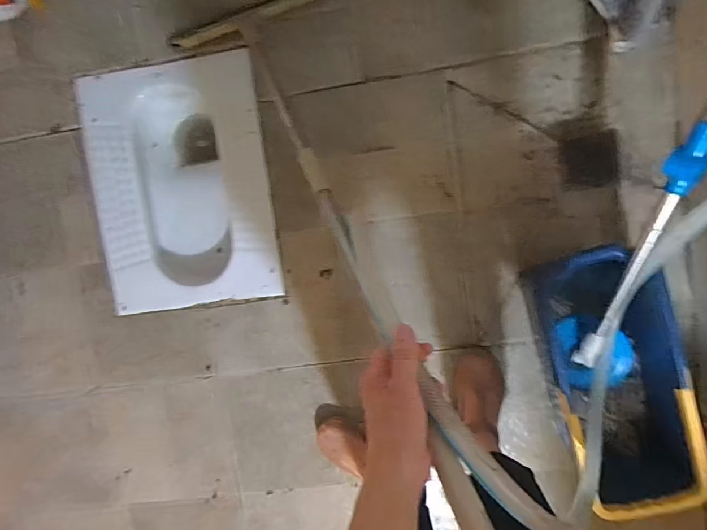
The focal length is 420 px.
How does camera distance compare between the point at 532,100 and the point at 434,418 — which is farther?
the point at 532,100

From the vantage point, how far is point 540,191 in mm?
873

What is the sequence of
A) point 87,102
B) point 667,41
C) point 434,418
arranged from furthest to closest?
point 87,102, point 667,41, point 434,418

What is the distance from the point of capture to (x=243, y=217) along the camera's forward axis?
922 millimetres

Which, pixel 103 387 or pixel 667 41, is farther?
pixel 103 387

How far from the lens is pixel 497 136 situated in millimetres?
867

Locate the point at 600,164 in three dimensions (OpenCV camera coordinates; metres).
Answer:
(0.496, -0.202, 0.856)

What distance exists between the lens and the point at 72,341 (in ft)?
3.188

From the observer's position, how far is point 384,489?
317 mm

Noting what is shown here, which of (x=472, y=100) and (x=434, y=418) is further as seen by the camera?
(x=472, y=100)

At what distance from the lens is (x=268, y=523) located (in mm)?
1015

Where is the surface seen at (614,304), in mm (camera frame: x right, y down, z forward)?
(442, 67, 724)

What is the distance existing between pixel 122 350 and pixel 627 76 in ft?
4.047

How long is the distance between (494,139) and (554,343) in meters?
0.427

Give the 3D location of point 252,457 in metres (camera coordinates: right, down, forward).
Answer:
(-0.234, 0.445, 0.972)

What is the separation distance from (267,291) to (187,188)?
0.341 metres

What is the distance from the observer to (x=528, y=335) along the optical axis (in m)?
0.907

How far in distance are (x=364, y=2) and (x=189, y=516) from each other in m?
1.190

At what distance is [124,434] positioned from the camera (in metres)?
1.003

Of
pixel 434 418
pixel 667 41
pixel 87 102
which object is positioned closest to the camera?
pixel 434 418

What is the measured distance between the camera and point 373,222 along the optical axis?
886 millimetres

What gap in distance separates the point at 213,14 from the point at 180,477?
1.018 metres

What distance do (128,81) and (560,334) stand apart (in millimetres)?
1055
